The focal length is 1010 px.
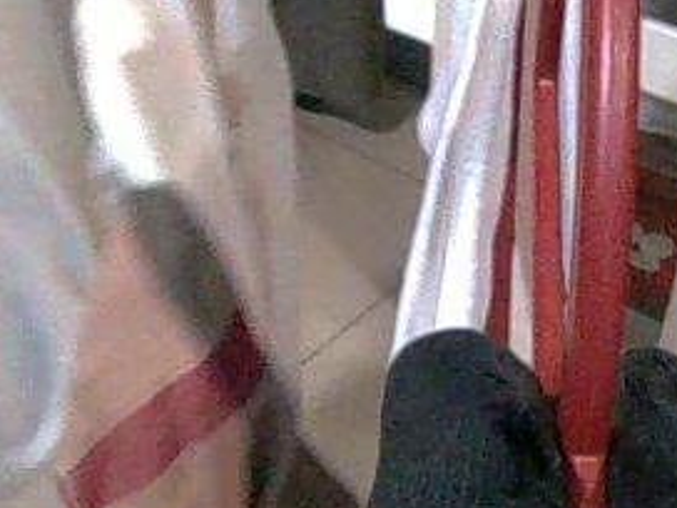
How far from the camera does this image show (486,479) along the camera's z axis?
0.07 m

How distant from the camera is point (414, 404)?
81 millimetres

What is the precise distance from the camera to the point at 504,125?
165mm

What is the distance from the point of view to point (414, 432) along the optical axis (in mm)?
77

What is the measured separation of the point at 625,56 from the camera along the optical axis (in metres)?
0.08

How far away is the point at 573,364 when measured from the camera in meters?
0.08

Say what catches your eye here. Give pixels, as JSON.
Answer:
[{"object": "thin red plastic hanger", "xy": [593, 78]}]

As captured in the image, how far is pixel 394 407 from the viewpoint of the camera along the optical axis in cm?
8.4

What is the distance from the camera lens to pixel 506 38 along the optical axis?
0.17 meters
